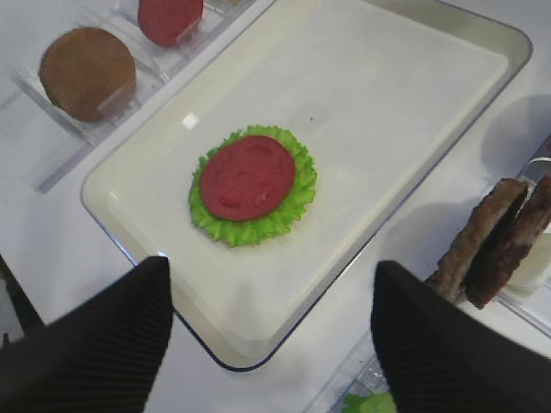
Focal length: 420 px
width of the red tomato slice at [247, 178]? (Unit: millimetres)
Approximately 82 millimeters.
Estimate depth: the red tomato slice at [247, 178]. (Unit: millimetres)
Approximately 352 millimeters.
